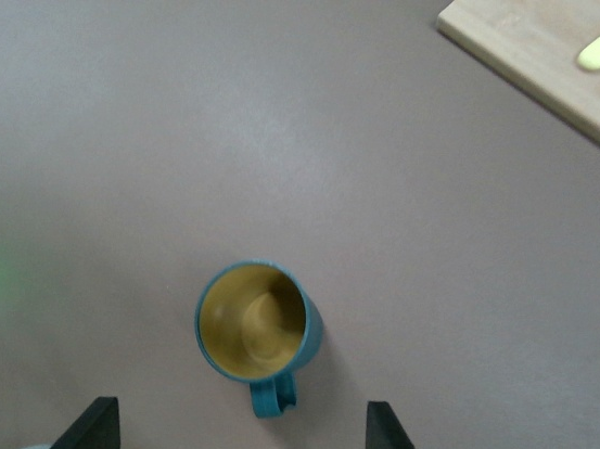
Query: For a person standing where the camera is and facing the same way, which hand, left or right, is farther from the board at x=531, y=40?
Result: left
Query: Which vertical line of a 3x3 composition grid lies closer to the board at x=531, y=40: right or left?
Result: right
